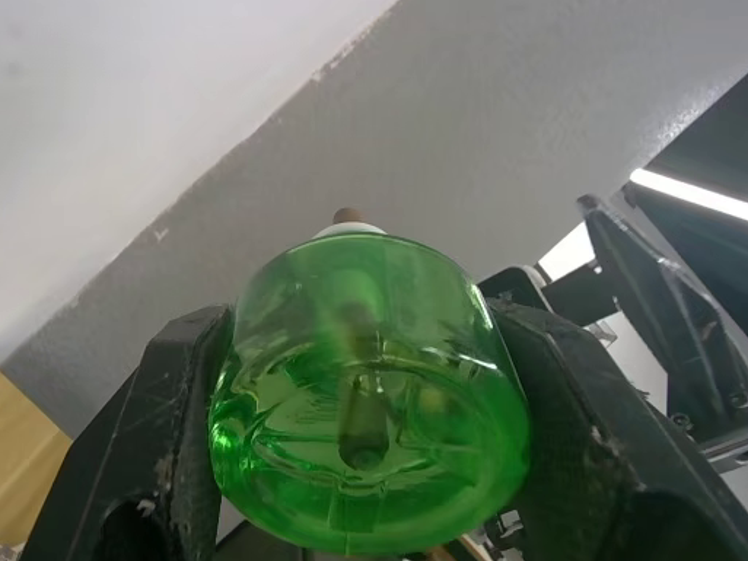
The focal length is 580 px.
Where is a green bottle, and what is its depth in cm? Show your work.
Location: (369, 424)
Edges: (215, 393), (518, 384)
Apparent size = sqrt((518 - 215)**2 + (393 - 384)**2) = 303 px
Physical size ~ 4.0 cm
Depth = focal length * physical size / apparent size = 580 * 4.0 / 303 = 7.7 cm
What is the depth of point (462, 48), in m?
0.64
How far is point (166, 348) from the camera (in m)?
0.08
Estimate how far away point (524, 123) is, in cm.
69.7
